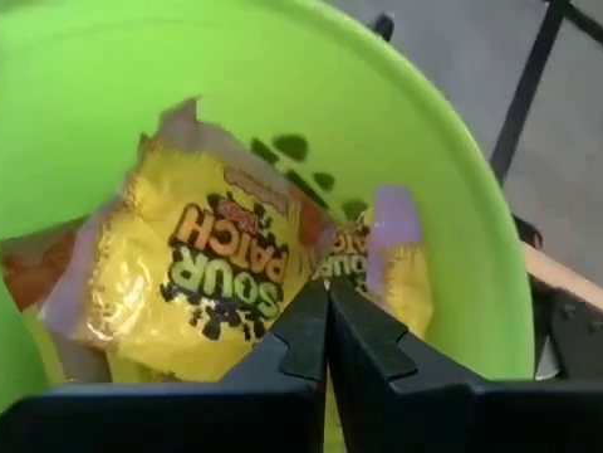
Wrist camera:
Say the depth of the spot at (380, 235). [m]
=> Around 0.114 m.
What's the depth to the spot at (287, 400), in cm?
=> Around 3.4 cm.
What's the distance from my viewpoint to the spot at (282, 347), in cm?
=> Around 6.7 cm.
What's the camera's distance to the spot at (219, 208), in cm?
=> Around 11.6 cm.
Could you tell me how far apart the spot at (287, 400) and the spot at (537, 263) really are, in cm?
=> Around 24.2 cm.
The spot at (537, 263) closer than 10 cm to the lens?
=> Nope.
